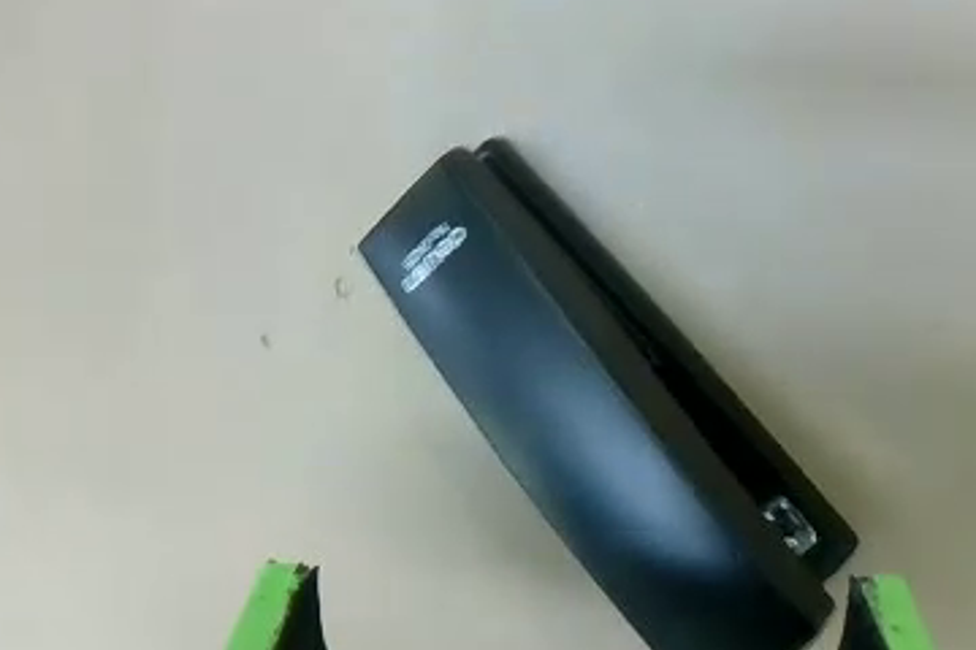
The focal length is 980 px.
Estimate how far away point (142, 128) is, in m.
0.237
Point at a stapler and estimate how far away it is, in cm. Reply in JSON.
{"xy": [605, 431], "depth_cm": 16.4}
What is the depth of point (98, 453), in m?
0.261
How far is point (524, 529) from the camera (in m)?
0.226
